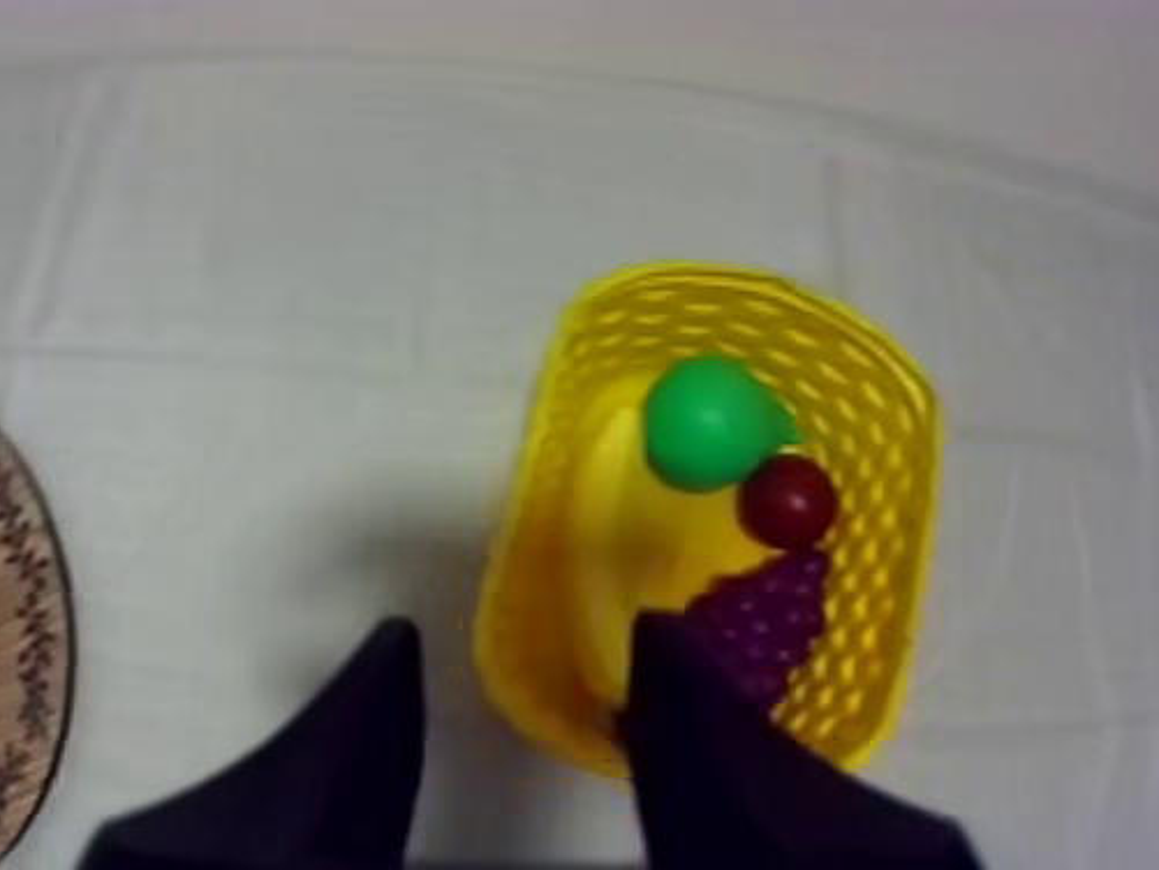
Find the depth of the small red fruit.
Options: 41.3 cm | 27.0 cm | 63.2 cm | 96.7 cm
=> 41.3 cm
With the gripper opened to 20 cm, will the pear fit between the fingers?
Options: No | Yes
=> Yes
Guess how far the grapes is from the lens.
Options: 40.4 cm | 78.6 cm
=> 40.4 cm
What would you say the width of the small red fruit is?
Options: 2.1 cm | 4.7 cm | 22.4 cm | 10.2 cm
=> 4.7 cm
what depth is the pear at
Options: 40.6 cm | 27.5 cm
=> 40.6 cm
